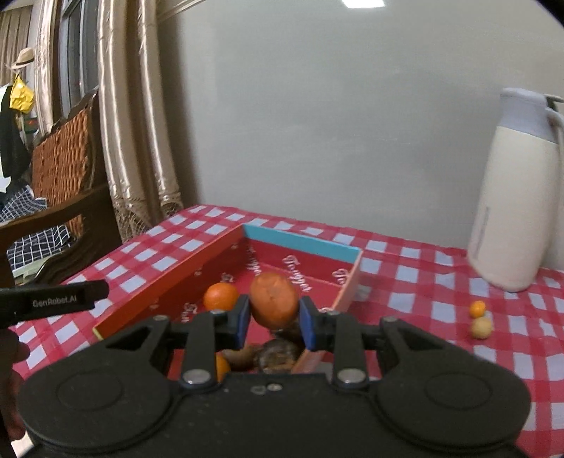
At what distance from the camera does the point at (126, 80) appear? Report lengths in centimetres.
48.4 centimetres
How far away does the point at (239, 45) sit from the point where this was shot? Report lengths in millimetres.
444 millimetres
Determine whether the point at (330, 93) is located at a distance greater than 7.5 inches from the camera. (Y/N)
Y
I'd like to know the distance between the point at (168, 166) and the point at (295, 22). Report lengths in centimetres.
45.4 centimetres
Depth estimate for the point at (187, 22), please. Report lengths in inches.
18.3 inches
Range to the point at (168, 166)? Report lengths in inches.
24.2 inches
